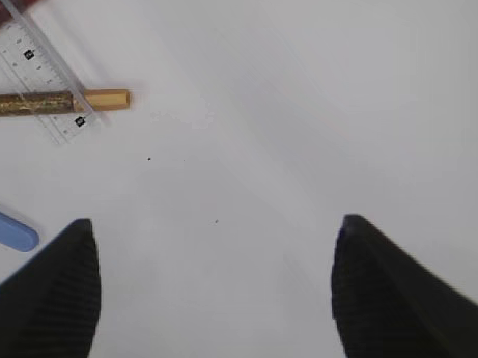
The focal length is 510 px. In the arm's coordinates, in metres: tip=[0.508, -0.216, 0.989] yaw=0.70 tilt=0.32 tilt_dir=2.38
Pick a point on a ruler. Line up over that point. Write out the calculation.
Ruler: pixel (0, 31)
Going straight down, the gripper lands at: (220, 130)
Error right in the picture ≈ -0.134 m
Error up in the picture ≈ 0.062 m
Picture right, in the arm's axes = (cos(yaw), sin(yaw)) = (cos(0.70), sin(0.70)) = (0.765, 0.644)
Picture up, in the arm's axes = (-sin(yaw), cos(yaw)) = (-0.644, 0.765)
Move = error right × picture right + error up × picture up = -0.134 × (0.765, 0.644) + 0.062 × (-0.644, 0.765) = (-0.142, -0.039) m
Goal = tip + move = (0.508, -0.216) + (-0.142, -0.039) = (0.366, -0.255) m
Length of the move = √((-0.142)² + (-0.039)²) = 0.147 m
Lined up before moving (within 0.02 m)? 0.147 ≥ 0.02, so no
